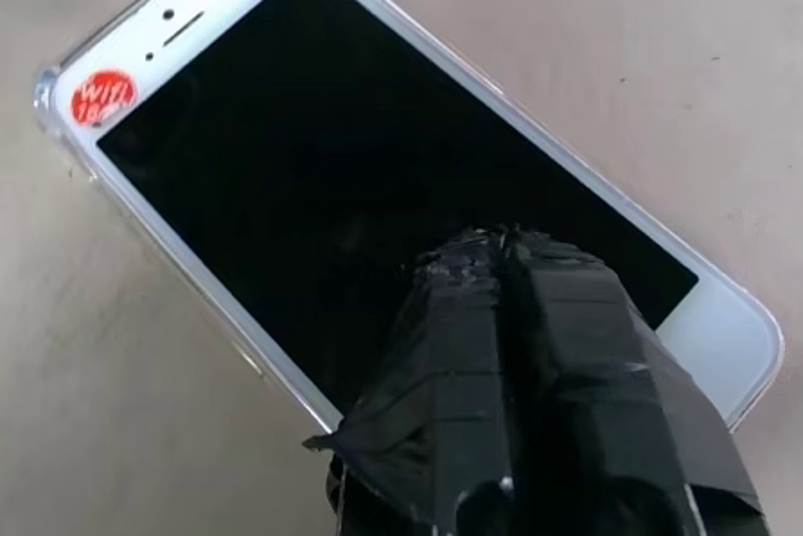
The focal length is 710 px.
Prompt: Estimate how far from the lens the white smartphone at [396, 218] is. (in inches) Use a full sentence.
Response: The z-distance from the camera to the white smartphone at [396, 218] is 4.4 inches.

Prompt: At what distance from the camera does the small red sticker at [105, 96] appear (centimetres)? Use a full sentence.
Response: The camera sees the small red sticker at [105, 96] at a depth of 12.1 centimetres.

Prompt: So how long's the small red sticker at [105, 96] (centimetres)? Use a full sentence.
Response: Lengthwise, the small red sticker at [105, 96] comes in at around 1.2 centimetres.

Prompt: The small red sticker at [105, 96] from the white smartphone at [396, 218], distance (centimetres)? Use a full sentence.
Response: A string stretched from the small red sticker at [105, 96] to the white smartphone at [396, 218] would measure 5.6 centimetres.

